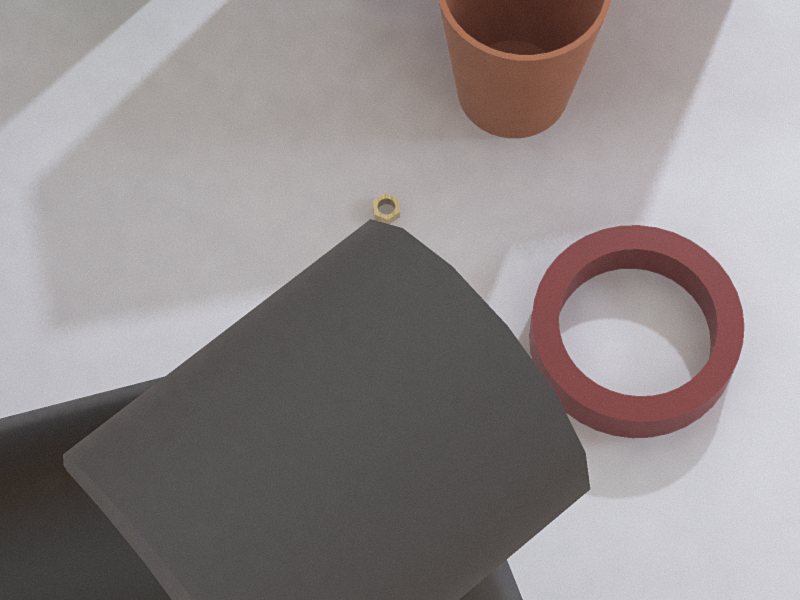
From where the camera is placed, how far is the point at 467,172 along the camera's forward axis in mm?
1034

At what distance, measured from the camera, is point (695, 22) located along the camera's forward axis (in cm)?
106.8

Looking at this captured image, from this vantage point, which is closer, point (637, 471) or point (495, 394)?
point (495, 394)

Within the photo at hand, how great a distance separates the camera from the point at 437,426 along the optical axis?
1.803ft

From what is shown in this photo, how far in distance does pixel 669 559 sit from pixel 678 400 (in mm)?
75

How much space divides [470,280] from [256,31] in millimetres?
179

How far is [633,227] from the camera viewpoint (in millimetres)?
996

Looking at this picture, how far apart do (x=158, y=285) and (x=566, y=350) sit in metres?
0.205

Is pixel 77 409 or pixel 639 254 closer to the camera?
pixel 77 409

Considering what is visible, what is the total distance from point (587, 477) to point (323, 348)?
8.8cm

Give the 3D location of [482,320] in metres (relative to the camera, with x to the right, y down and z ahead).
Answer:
(0.023, 0.006, 0.557)

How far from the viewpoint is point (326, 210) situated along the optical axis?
1.026 metres

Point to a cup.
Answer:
[515, 80]

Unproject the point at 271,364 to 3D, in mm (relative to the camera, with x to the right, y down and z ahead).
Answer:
(-35, 18, 557)

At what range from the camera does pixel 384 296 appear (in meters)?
0.562

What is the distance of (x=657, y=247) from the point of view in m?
0.992

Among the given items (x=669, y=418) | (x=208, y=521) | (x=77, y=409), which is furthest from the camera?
(x=669, y=418)

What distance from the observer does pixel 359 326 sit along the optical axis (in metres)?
0.558
